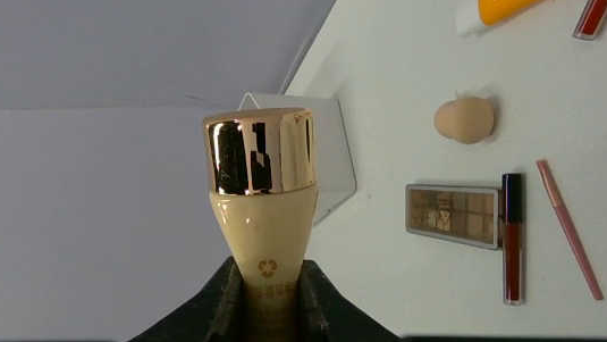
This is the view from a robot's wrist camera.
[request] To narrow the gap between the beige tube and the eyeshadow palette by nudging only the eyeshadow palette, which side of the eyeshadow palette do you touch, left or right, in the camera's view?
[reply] Right
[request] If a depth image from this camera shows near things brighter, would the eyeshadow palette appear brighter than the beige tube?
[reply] No
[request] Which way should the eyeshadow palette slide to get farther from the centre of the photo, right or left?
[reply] Right
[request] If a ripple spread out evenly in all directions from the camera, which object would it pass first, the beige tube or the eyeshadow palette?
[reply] The beige tube
